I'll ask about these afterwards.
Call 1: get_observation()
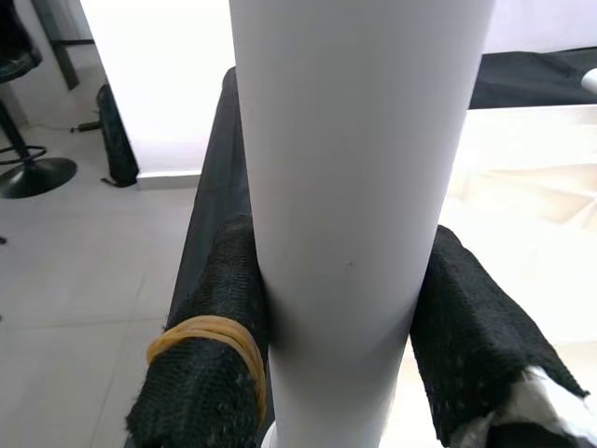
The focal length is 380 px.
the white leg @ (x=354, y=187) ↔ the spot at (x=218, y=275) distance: 31 mm.
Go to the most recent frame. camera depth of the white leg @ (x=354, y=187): 55 mm.
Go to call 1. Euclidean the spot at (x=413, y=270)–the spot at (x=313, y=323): 21 mm.
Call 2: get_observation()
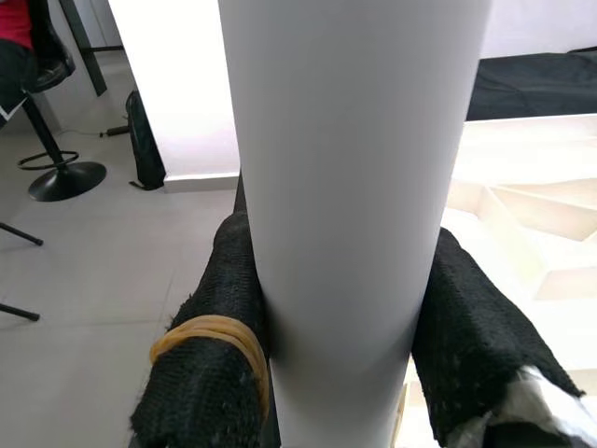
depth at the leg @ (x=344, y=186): 54 mm.
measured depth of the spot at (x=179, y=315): 61 mm.
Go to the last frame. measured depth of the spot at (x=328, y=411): 81 mm.
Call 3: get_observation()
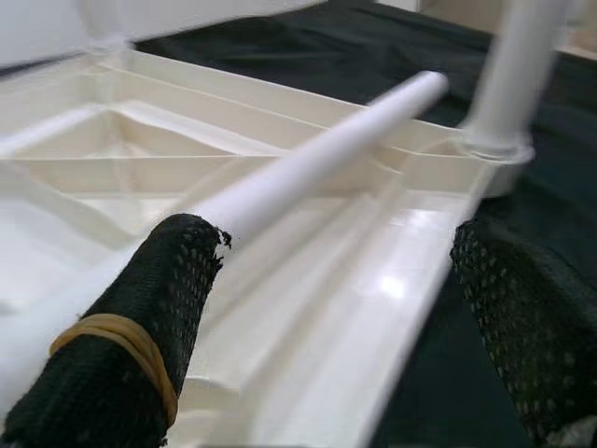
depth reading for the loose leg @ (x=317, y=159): 198 mm.
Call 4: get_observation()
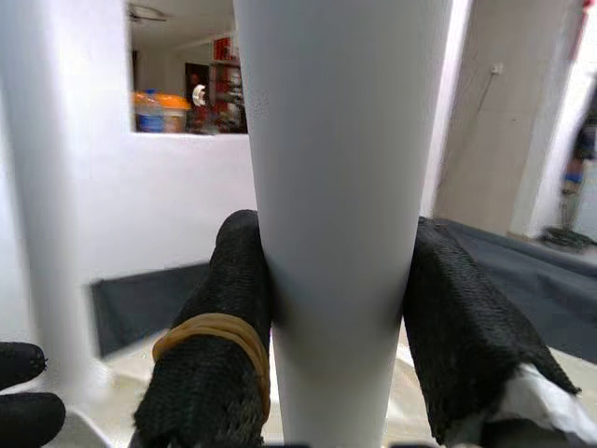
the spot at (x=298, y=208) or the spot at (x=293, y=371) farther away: The spot at (x=293, y=371).
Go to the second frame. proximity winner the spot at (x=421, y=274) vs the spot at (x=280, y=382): The spot at (x=421, y=274).
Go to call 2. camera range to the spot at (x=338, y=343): 67 mm.
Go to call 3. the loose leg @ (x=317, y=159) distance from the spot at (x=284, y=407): 118 mm.
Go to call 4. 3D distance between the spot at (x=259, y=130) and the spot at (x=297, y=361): 52 mm.
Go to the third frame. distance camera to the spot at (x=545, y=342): 64 mm.
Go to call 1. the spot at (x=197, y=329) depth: 57 mm.
